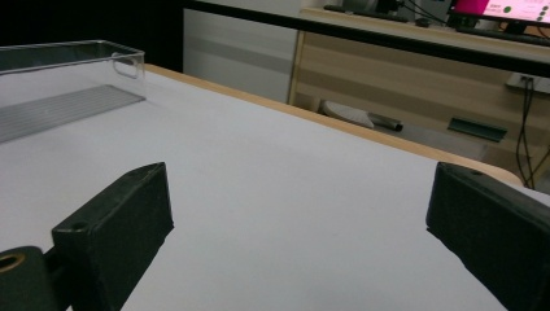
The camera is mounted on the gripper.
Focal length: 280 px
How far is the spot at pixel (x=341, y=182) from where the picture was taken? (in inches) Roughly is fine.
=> 12 in
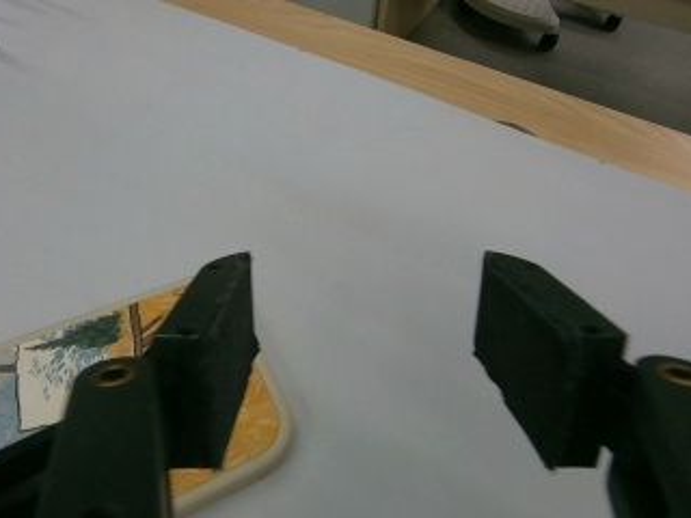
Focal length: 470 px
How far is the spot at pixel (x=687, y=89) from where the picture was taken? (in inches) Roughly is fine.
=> 62 in
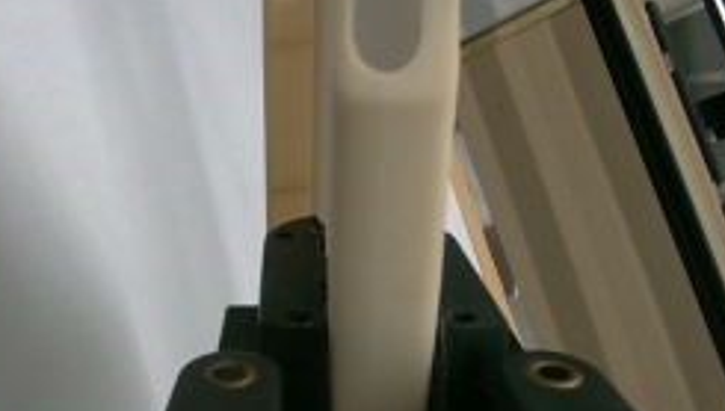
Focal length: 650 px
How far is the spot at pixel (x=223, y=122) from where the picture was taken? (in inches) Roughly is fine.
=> 10 in
